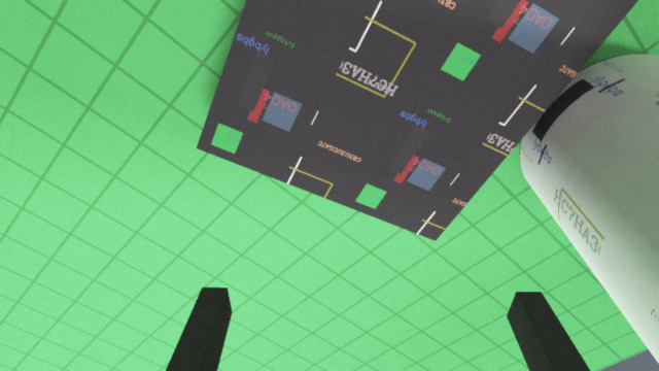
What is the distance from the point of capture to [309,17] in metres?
0.144

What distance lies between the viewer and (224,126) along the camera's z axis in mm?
168

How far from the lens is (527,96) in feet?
0.528

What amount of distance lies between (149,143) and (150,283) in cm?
9.7

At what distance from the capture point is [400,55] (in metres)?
0.152

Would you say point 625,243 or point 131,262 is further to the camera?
point 131,262

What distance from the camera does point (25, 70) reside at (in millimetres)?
170

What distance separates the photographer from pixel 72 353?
11.13 inches

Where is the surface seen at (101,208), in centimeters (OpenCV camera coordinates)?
(-11.8, 1.2, 21.1)

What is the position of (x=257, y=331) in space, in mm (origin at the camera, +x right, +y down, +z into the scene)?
(-47, 96, 269)

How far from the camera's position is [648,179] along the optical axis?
4.64 inches

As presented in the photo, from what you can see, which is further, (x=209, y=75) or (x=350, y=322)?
(x=350, y=322)

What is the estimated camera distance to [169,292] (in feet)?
0.810

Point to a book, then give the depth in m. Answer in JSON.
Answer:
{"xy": [395, 95], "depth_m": 0.161}

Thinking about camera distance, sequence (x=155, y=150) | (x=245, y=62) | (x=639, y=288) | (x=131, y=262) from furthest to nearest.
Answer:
1. (x=131, y=262)
2. (x=155, y=150)
3. (x=245, y=62)
4. (x=639, y=288)

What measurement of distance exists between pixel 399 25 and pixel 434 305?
176mm

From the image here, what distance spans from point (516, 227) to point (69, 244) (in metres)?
0.244

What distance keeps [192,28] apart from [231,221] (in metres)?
0.098
